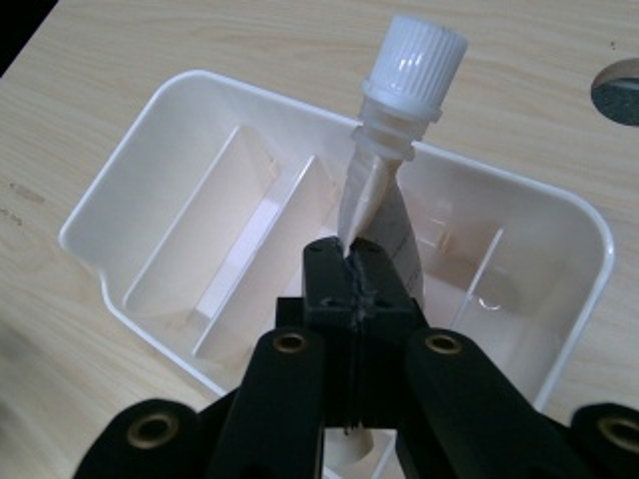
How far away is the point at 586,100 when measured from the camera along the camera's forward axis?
27.4 cm

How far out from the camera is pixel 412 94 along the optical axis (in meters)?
0.087

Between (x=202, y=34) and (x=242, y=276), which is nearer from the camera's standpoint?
(x=242, y=276)

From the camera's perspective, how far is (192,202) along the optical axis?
246mm

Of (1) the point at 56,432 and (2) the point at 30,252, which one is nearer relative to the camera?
(1) the point at 56,432

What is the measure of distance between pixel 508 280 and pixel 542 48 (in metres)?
0.163

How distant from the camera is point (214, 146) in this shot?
0.893 feet

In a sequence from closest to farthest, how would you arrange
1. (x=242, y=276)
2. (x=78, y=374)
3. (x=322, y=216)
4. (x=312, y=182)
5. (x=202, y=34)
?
(x=242, y=276), (x=312, y=182), (x=322, y=216), (x=78, y=374), (x=202, y=34)

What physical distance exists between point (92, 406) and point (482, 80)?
0.344m

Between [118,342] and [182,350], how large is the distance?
0.283 ft

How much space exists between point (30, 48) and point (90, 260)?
355 millimetres

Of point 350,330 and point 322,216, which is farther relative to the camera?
point 322,216

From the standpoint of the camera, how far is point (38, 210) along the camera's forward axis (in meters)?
0.362

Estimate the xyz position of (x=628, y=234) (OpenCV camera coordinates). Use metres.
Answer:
(0.166, -0.003, 0.242)

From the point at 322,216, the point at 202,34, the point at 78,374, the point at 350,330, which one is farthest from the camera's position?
the point at 202,34

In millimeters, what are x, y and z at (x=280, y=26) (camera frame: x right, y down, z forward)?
(-33, -179, 363)

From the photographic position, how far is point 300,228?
10.01 inches

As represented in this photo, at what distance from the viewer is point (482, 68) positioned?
30.0 cm

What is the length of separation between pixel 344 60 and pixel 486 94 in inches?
4.24

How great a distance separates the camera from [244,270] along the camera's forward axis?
8.69 inches

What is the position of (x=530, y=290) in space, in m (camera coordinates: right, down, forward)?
(0.111, 0.027, 0.235)

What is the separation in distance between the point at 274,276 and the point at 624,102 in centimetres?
24.4

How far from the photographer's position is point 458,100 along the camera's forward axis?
296 millimetres
